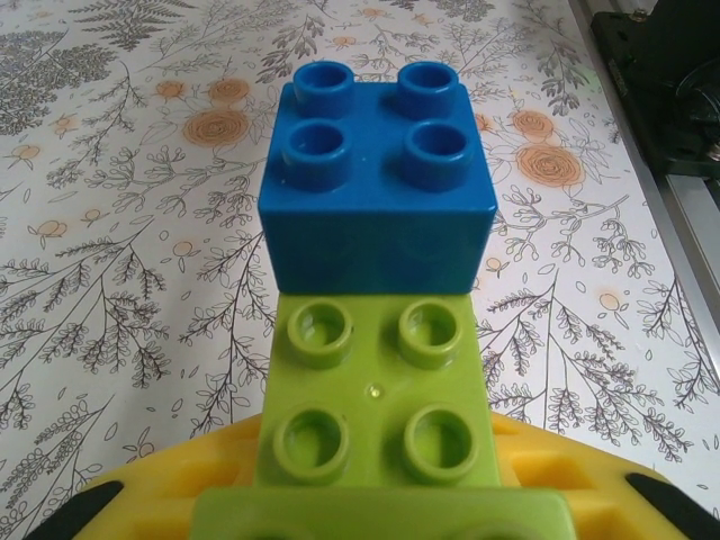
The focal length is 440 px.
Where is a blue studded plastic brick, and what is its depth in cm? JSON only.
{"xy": [378, 203], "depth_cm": 6.0}
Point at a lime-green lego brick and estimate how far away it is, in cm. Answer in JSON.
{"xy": [376, 398], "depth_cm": 6.5}
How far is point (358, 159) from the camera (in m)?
0.065
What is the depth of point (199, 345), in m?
0.180
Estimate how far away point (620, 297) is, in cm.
20.3
